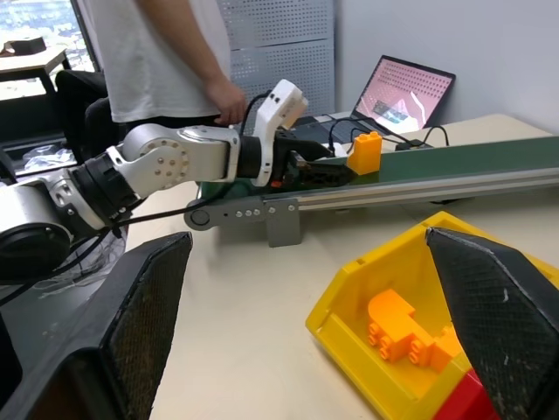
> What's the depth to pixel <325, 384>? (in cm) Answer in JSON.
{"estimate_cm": 28.2}
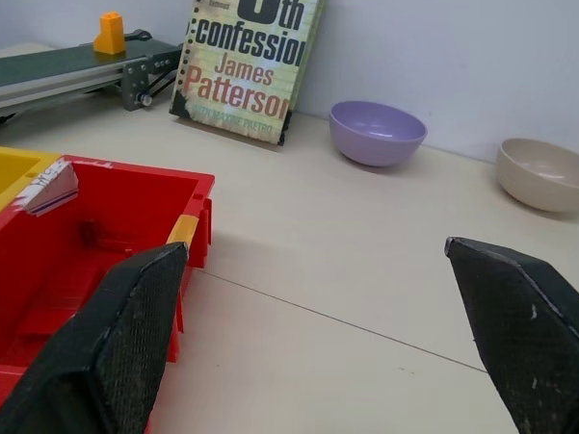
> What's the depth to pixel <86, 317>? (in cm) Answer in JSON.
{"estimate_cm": 6.3}
